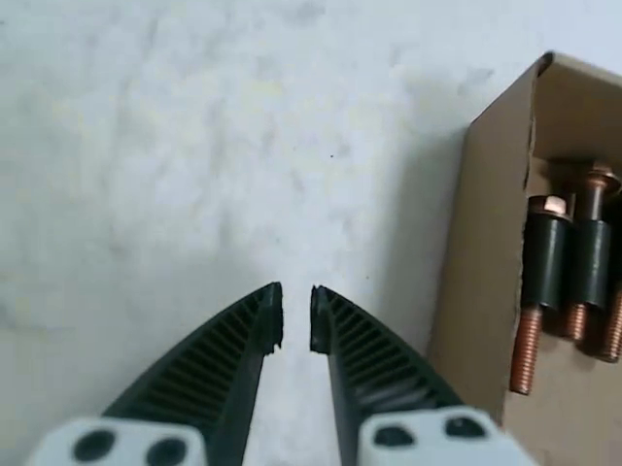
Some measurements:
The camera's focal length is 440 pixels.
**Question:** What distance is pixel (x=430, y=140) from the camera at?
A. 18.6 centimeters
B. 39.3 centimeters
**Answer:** A. 18.6 centimeters

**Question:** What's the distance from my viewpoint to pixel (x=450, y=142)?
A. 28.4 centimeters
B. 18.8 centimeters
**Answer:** B. 18.8 centimeters

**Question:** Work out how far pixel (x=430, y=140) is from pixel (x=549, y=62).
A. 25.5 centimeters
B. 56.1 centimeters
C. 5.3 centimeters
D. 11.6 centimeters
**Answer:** C. 5.3 centimeters

